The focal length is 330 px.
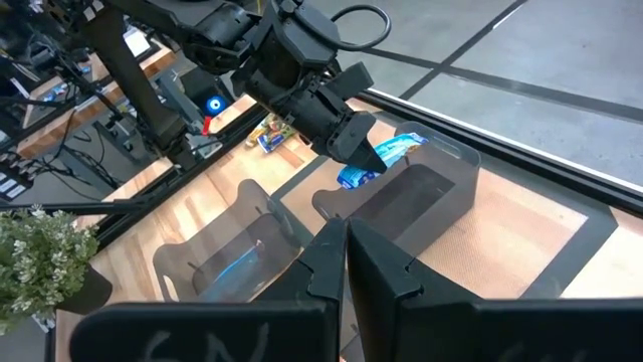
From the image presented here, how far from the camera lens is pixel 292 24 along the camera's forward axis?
0.304 metres

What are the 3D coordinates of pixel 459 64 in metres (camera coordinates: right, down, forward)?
(0.875, -0.712, 2.048)

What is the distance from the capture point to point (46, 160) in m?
1.502

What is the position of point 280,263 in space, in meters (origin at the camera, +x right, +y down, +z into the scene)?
(-0.057, 0.125, 0.480)

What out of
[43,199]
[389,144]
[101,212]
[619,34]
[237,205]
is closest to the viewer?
[389,144]

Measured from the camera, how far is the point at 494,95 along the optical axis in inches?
69.42

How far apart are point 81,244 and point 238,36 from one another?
1.338ft

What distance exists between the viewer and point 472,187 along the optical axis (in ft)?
1.380

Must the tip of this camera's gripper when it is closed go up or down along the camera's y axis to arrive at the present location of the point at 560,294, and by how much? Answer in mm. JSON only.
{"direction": "down", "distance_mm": 104}

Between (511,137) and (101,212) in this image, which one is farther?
(511,137)

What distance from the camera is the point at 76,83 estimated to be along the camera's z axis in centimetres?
143.9

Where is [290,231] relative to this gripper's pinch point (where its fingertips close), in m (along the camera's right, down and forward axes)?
(-0.053, 0.058, 0.366)

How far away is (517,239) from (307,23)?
1.134 feet

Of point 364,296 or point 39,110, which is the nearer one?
point 364,296

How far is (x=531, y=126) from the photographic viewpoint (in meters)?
1.542

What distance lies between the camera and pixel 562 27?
1942 millimetres

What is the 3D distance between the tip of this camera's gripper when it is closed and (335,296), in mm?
50

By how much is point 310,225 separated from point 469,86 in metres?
1.719

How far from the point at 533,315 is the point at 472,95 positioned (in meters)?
2.029

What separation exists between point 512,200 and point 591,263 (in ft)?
0.356

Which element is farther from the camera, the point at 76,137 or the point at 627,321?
the point at 76,137

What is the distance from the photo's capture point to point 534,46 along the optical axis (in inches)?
75.30

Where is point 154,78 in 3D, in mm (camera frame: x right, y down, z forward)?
(-786, -471, 1545)

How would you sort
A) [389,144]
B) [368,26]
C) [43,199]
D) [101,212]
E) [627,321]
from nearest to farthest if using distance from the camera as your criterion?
[627,321], [389,144], [101,212], [43,199], [368,26]

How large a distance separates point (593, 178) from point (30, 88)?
2760mm

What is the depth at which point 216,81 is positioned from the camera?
2025 mm

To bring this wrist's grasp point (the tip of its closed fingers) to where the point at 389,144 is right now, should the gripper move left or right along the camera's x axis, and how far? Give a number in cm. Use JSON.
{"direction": "right", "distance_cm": 8.3}
